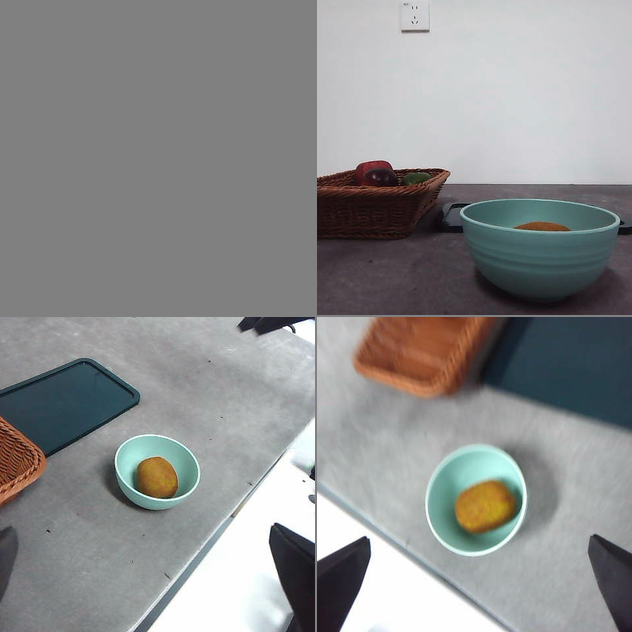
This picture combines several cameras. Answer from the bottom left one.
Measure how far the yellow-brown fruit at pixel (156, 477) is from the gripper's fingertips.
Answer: Around 341 mm, I'd say.
